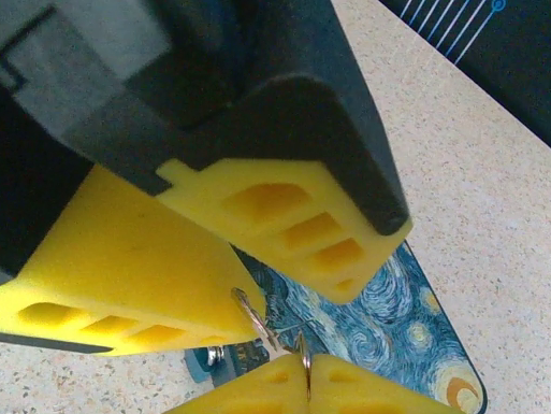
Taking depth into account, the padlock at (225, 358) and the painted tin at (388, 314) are 9.2 centimeters apart.
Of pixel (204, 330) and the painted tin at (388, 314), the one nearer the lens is pixel (204, 330).
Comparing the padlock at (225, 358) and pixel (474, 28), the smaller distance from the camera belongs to the padlock at (225, 358).
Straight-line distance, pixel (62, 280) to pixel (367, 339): 18.1 centimeters.
